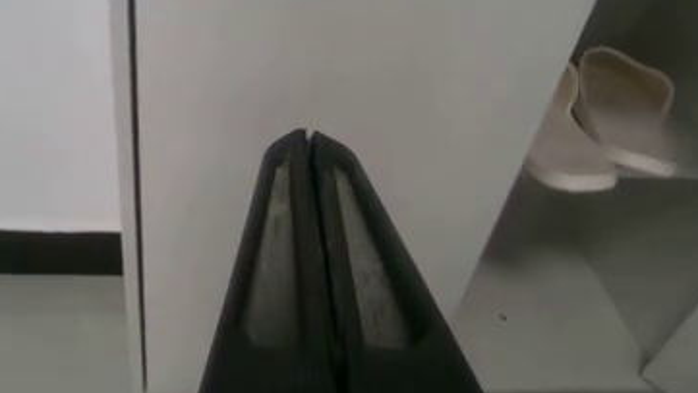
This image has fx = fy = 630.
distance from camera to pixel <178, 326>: 32 centimeters
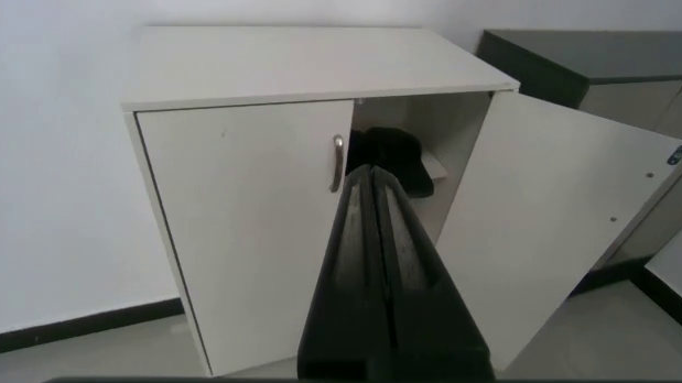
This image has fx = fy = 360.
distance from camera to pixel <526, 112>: 39 centimeters
